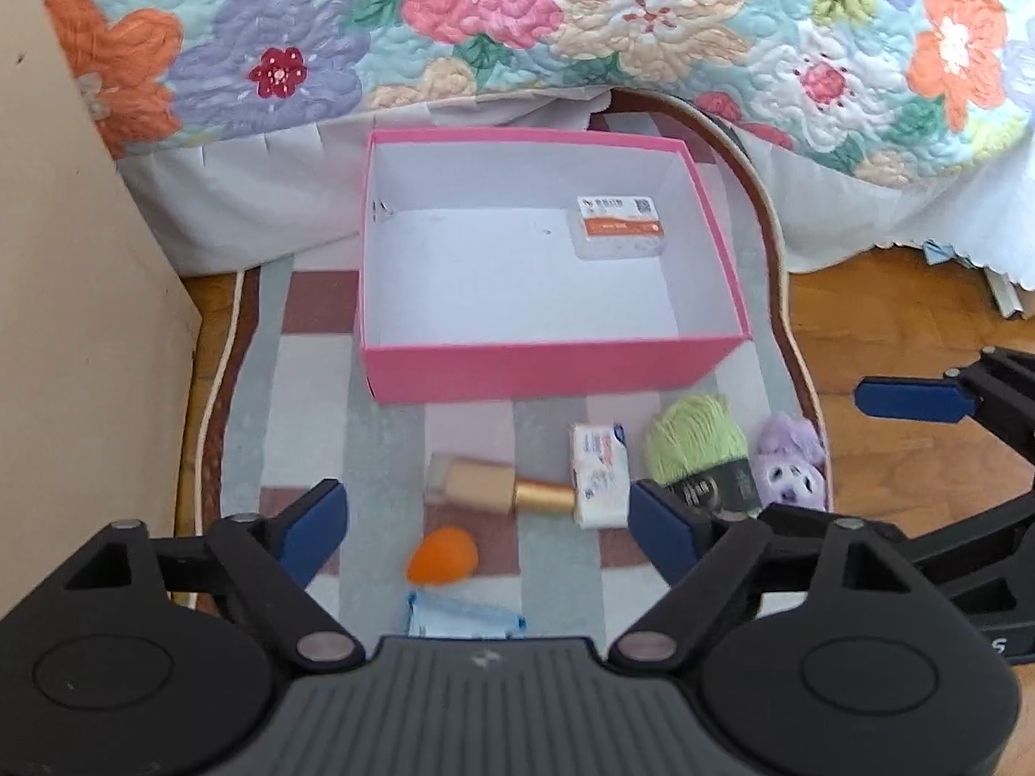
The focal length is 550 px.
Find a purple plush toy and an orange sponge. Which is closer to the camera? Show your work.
Purple plush toy: pixel (791, 459), depth ≈ 40.6 cm
Orange sponge: pixel (442, 555), depth ≈ 35.6 cm
Compare the depths: 35.6 < 40.6
Closer to the camera: orange sponge
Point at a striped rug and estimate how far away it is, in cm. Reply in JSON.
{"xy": [301, 378], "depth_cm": 44.0}
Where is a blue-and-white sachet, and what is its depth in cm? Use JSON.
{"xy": [462, 618], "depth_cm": 35.2}
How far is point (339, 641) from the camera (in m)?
0.061
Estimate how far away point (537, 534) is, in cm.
40.0
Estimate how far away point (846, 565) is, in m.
0.071
